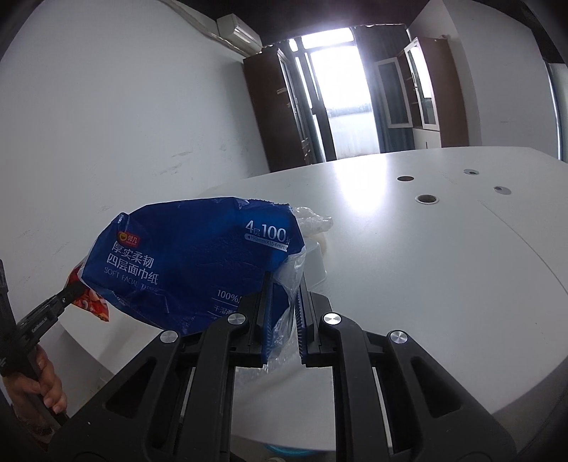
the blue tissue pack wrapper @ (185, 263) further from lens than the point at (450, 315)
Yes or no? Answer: No.
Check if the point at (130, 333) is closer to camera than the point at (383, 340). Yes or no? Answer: No.
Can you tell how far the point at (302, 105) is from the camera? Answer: 292.2 centimeters.
